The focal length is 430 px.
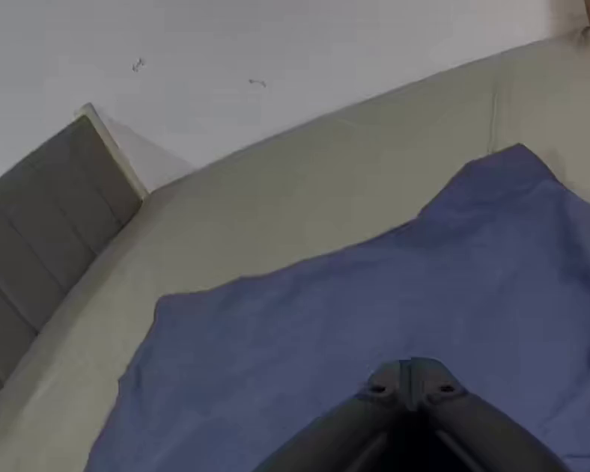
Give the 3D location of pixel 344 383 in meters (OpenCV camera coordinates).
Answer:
(0.043, 0.143, 0.398)

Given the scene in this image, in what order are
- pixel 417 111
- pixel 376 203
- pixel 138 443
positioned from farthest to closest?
pixel 417 111 → pixel 376 203 → pixel 138 443

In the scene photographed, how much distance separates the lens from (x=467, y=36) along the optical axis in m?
0.949

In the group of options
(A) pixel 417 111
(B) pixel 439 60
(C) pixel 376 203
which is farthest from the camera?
(B) pixel 439 60

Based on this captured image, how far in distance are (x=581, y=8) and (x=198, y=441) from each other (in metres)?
1.226

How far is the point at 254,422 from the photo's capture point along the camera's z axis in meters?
0.417

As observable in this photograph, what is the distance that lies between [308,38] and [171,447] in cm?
99.6

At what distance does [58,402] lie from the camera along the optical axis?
653 millimetres

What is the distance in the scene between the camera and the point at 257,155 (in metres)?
1.158

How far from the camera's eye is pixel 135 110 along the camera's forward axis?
1.322m

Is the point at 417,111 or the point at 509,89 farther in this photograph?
the point at 417,111

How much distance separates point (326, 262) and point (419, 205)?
0.151 m

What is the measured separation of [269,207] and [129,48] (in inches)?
31.31

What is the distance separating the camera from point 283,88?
1.165m

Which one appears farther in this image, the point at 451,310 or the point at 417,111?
the point at 417,111

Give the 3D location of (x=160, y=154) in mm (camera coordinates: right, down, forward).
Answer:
(-465, -263, 1404)

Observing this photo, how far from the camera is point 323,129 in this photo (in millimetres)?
1056

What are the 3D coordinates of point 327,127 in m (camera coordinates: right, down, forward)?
(0.078, -0.276, 1.060)

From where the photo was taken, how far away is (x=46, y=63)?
4.248ft

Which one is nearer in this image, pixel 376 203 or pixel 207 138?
pixel 376 203

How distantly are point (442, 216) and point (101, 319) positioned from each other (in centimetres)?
69.3

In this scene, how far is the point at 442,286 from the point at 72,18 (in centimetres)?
138.5

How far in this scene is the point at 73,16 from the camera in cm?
116.9
